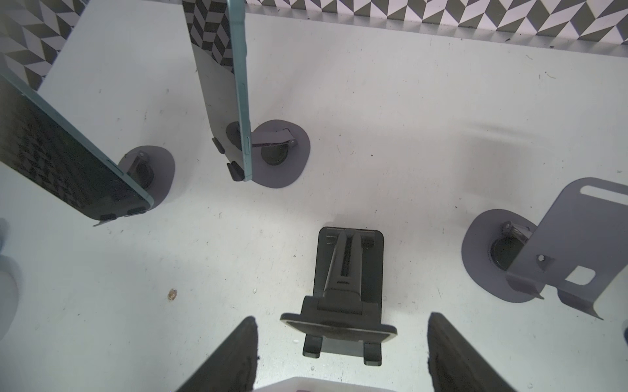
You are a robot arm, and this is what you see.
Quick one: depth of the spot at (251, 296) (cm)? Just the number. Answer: 23.4
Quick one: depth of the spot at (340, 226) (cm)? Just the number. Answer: 24.3
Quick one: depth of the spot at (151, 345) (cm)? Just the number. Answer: 23.0
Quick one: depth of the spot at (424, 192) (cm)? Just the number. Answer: 24.6
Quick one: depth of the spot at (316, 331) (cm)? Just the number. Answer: 13.9
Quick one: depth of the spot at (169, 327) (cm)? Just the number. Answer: 23.3
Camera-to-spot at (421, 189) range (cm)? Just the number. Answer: 24.7
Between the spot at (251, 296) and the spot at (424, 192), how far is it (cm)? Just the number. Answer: 21.7
